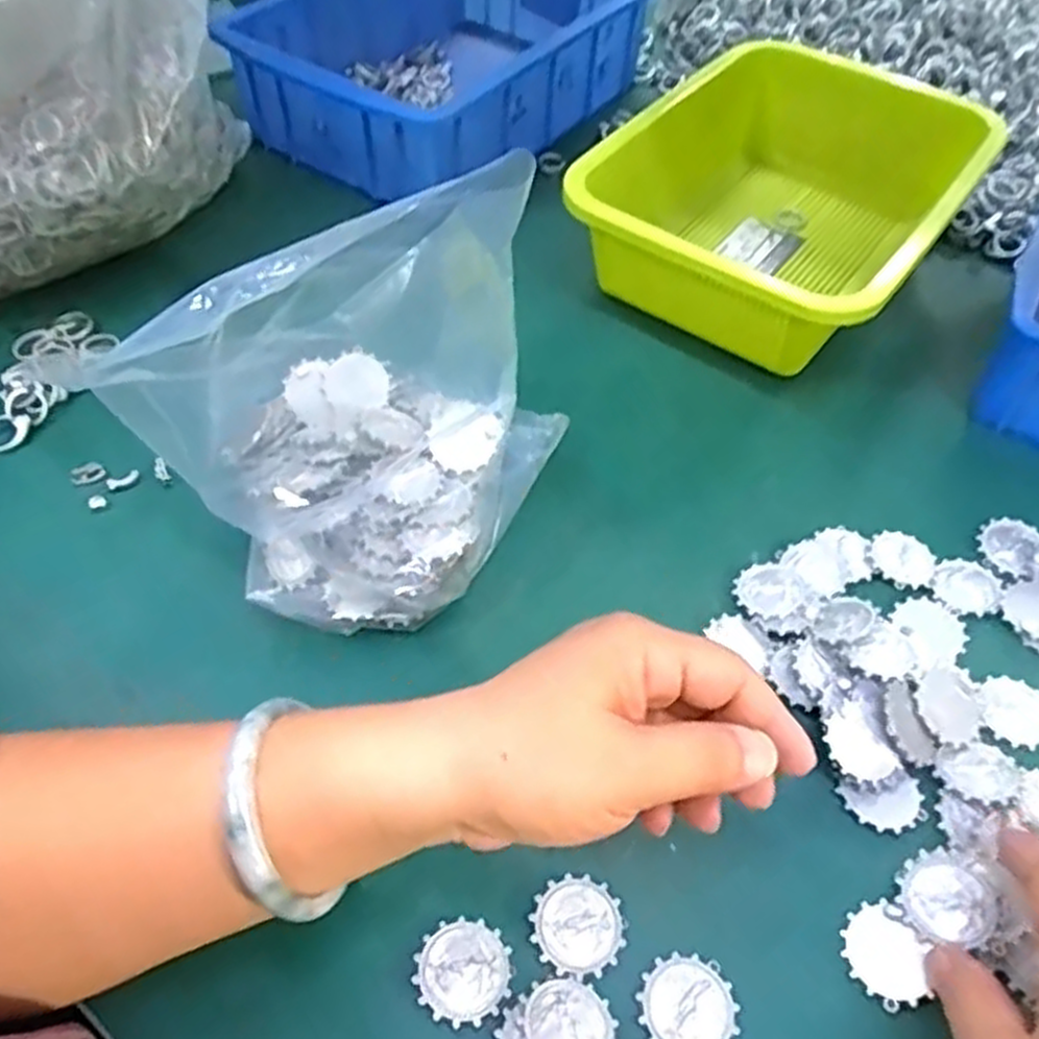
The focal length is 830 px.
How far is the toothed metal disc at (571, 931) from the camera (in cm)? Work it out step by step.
Opposite edges: (577, 877), (577, 977)
Real span ≈ 3.6 cm
Span in the image = 977 - 877 = 100 px
Depth = focal length * real span / span in the image = 830 * 3.6 / 100 = 29.9 cm
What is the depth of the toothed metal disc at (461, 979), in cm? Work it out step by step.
Opposite edges: (458, 917), (458, 1028)
Real span ≈ 3.9 cm
Span in the image = 1028 - 917 = 111 px
Depth = focal length * real span / span in the image = 830 * 3.9 / 111 = 29.2 cm
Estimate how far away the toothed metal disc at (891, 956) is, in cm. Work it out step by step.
Opposite edges: (847, 914), (919, 1002)
Real span ≈ 4.1 cm
Span in the image = sqrt((919 - 847)^2 + (1002 - 914)^2) = 114 px
Depth = focal length * real span / span in the image = 830 * 4.1 / 114 = 29.9 cm
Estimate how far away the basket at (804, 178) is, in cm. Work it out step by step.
Opposite edges: (614, 130), (913, 273)
Real span ≈ 21.8 cm
Span in the image = sqrt((913 - 614)^2 + (273 - 130)^2) = 331 px
Depth = focal length * real span / span in the image = 830 * 21.8 / 331 = 54.7 cm
